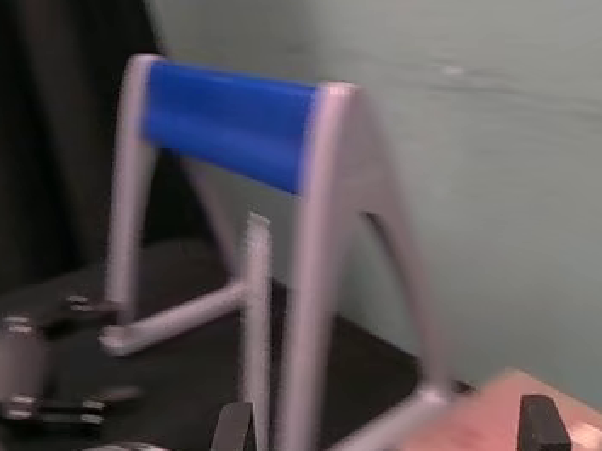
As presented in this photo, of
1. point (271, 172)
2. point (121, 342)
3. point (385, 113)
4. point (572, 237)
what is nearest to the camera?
point (271, 172)

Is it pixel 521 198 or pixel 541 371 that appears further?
pixel 541 371

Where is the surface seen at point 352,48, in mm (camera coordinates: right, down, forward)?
(74, -250, 931)

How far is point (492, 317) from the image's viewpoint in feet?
2.878

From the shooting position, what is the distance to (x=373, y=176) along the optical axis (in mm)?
407

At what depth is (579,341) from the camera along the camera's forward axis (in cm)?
76.8

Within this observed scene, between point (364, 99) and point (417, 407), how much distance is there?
0.817 feet

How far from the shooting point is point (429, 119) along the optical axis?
85.3cm

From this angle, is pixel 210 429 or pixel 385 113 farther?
pixel 385 113

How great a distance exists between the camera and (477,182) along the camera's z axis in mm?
821

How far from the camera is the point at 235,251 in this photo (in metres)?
0.724

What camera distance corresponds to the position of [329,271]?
0.408 m

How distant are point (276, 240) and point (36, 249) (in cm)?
42.8

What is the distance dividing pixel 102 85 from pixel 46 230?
10.85 inches

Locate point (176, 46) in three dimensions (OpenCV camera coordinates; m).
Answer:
(-0.258, -0.371, 1.390)

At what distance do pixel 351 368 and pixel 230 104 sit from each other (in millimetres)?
259

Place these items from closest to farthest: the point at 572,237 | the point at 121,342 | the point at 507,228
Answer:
the point at 121,342
the point at 572,237
the point at 507,228

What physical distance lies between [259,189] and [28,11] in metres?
0.528

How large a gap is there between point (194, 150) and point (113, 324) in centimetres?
14.4

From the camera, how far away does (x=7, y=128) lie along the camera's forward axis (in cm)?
104.5

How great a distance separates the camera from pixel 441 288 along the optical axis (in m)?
0.944

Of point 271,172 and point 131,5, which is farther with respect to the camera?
point 131,5

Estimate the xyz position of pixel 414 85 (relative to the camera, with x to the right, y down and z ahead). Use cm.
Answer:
(14.8, -18.2, 85.7)
